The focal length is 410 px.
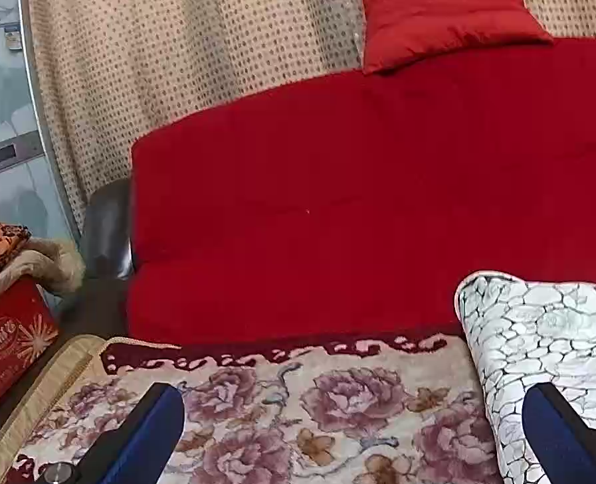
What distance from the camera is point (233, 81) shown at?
1.086 m

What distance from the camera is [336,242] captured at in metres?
0.757

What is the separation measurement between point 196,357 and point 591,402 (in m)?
0.675

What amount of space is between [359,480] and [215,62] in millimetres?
1079

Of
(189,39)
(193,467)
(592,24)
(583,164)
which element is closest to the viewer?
(193,467)

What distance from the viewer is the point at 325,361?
23.85 inches

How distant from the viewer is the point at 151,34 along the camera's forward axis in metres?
1.071

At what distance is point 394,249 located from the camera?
2.338 feet

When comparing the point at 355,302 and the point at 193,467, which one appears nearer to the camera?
the point at 193,467

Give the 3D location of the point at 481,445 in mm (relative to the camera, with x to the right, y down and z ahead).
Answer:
(189, 214, 359)

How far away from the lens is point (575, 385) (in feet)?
0.922

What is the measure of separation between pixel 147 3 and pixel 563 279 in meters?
1.288

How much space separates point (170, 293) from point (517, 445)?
0.764 m

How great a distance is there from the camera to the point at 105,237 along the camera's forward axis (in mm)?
1164

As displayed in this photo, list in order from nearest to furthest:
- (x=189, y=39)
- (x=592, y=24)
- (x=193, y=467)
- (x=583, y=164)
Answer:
1. (x=193, y=467)
2. (x=583, y=164)
3. (x=592, y=24)
4. (x=189, y=39)

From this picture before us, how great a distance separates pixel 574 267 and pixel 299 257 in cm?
50.2

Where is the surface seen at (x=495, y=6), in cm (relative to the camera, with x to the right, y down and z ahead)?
(42.5, -55.0, 73.5)

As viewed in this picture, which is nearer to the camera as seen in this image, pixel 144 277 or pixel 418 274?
pixel 418 274

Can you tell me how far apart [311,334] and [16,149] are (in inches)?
45.28

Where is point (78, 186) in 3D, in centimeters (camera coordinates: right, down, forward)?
(-79.8, -20.9, 131.2)

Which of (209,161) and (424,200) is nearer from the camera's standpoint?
(424,200)

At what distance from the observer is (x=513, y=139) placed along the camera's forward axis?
0.663 m

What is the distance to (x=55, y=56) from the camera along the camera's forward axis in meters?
1.144
